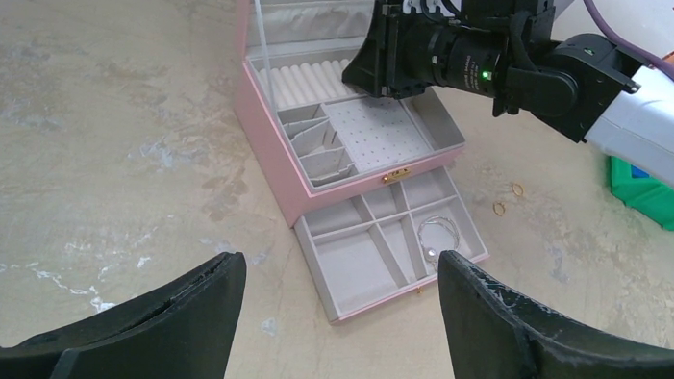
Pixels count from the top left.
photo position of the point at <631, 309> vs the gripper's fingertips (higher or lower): lower
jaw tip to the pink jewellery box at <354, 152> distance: 30.6 centimeters
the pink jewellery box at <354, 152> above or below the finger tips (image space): above
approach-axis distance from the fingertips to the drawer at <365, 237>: 20.4 centimeters
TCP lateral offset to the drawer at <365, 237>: 1.2 centimeters right
